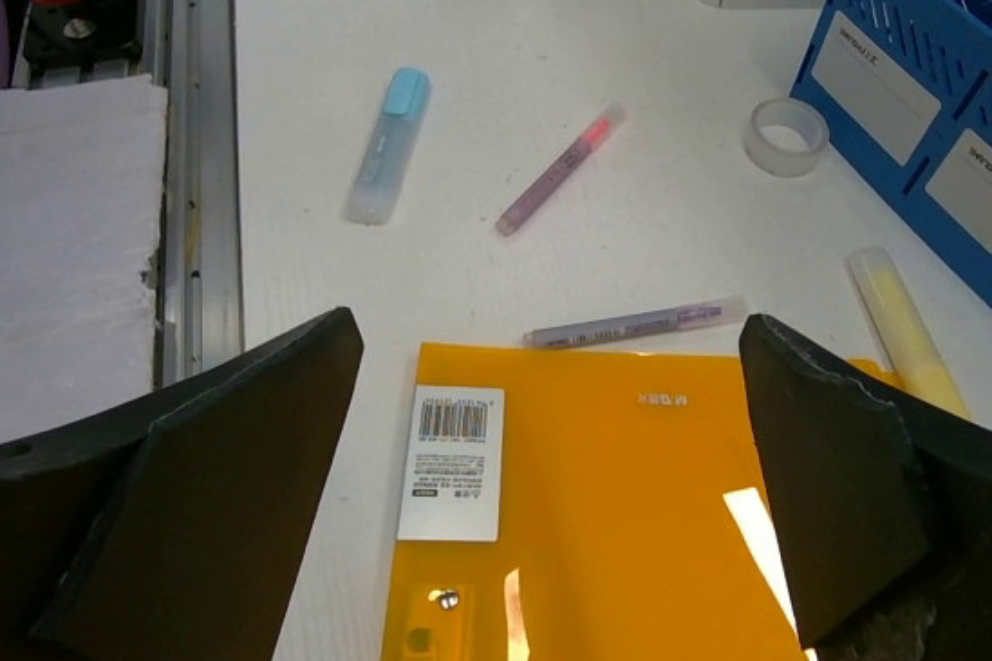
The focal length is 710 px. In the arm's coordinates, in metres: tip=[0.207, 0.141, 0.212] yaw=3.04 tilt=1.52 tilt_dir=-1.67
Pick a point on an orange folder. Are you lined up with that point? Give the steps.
Orange folder: at (597, 533)
Where the gripper would land if it went straight down: (528, 552)
Gap right in the image ≈ 0.029 m
Gap up in the image ≈ 0.009 m
Image right, in the arm's axes = (cos(yaw), sin(yaw)) = (cos(3.04), sin(3.04)) = (-0.995, 0.101)
Image up, in the arm's axes = (-sin(yaw), cos(yaw)) = (-0.101, -0.995)
Move = gap right · image right + gap up · image up = 0.029 · (-0.995, 0.101) + 0.009 · (-0.101, -0.995) = (-0.030, -0.006) m
Goal = tip + move = (0.207, 0.141) + (-0.030, -0.006) = (0.177, 0.135) m
Distance to move = √((-0.030)² + (-0.006)²) = 0.031 m
Lined up (within 0.02 m)? 0.031 ≥ 0.02, so no
